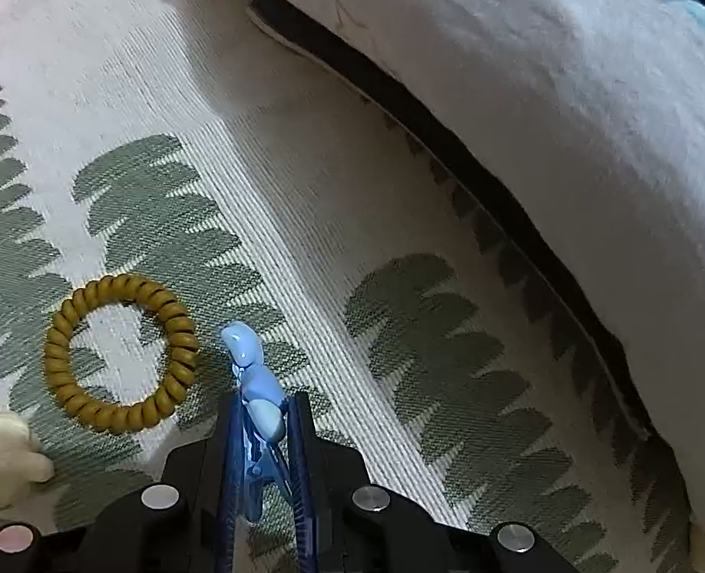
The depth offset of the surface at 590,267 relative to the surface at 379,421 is -41 mm.
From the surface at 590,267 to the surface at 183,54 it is 190 mm.
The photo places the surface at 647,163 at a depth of 81 mm.
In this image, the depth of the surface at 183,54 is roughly 193 mm.
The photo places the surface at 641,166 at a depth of 82 mm.
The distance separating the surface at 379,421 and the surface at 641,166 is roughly 110 mm.
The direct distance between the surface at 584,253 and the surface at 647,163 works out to 34 mm.
